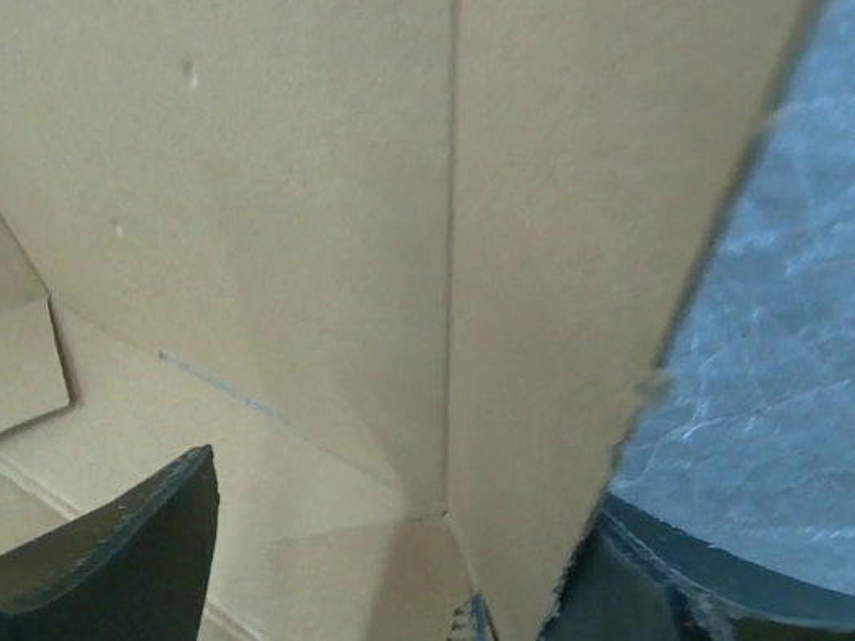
The side offset from the fingertips to the paper box at pixel x=105, y=223 works out to 7.6 centimeters to the left.
The distance between the lens and the paper box at pixel x=105, y=223 is 20.3 centimeters.
